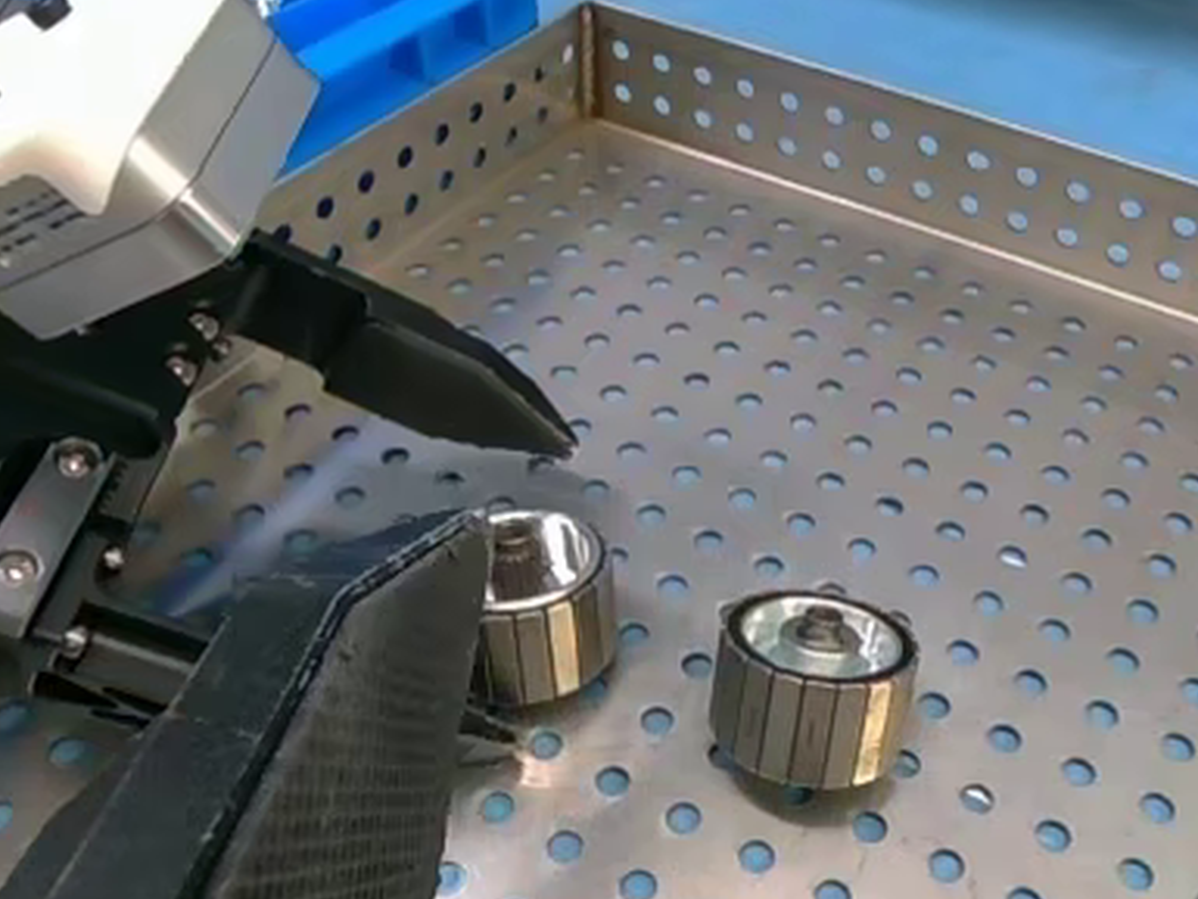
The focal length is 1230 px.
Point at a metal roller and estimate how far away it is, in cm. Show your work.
Pixel: (816, 667)
Edges: (713, 674), (906, 706)
Size in pixels = sqrt((906 - 713)**2 + (706 - 674)**2) = 196 px
True size ~ 3.4 cm
Distance = focal length * true size / size in pixels = 1230 * 3.4 / 196 = 21.3 cm
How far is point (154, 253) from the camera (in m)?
0.15
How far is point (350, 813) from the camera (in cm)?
7.1
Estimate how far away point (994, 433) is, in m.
0.29
